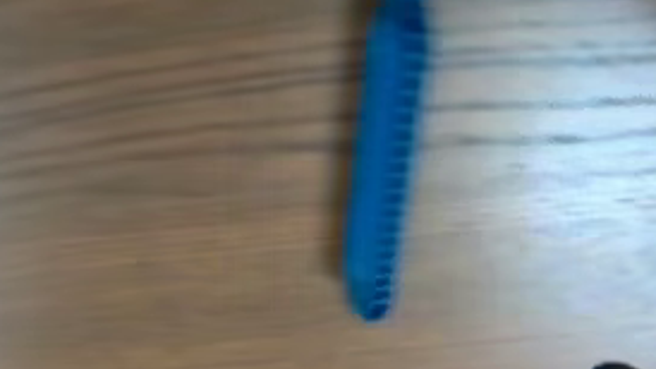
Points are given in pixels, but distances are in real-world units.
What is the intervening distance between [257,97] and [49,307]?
0.085m

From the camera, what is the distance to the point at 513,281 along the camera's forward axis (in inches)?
8.74

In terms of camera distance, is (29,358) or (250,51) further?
(29,358)

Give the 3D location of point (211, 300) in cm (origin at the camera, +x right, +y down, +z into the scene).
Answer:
(-3.2, 3.1, 21.2)

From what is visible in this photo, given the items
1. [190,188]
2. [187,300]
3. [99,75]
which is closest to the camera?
[99,75]

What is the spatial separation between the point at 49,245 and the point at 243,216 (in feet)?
0.165

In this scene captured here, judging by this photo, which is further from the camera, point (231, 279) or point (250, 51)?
point (231, 279)

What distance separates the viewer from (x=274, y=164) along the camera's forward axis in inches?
7.39

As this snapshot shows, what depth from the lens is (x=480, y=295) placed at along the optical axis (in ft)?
0.734

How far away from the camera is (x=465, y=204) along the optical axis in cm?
20.3

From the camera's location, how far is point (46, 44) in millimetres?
160

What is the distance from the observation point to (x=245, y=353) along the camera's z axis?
226 millimetres

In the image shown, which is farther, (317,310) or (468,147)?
(317,310)

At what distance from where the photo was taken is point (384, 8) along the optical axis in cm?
16.4

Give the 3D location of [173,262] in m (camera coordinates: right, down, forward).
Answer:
(-0.041, 0.020, 0.202)

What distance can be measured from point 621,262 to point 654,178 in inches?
1.08

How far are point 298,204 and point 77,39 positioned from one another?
0.068 m

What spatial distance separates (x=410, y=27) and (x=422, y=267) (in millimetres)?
75

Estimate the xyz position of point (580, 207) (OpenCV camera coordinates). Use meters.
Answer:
(0.063, 0.005, 0.209)

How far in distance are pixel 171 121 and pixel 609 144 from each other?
0.347 ft

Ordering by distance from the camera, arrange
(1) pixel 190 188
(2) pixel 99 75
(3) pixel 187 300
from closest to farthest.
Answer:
(2) pixel 99 75, (1) pixel 190 188, (3) pixel 187 300

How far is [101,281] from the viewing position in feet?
0.664

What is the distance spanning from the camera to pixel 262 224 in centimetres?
19.8
